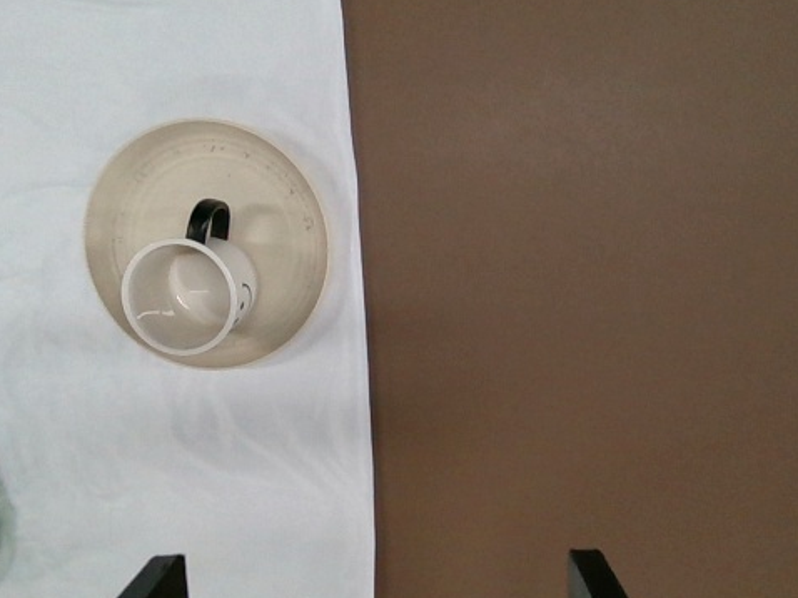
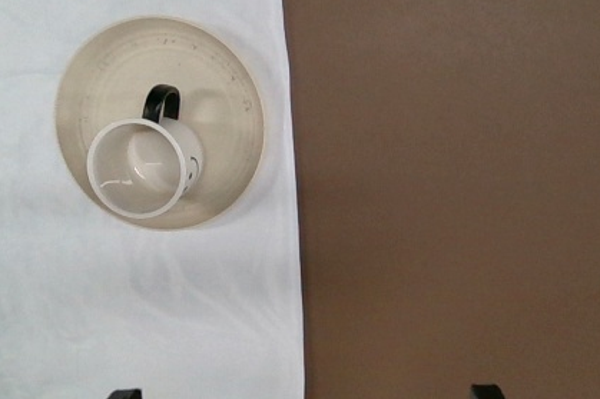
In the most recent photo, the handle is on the left.
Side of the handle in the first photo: left.
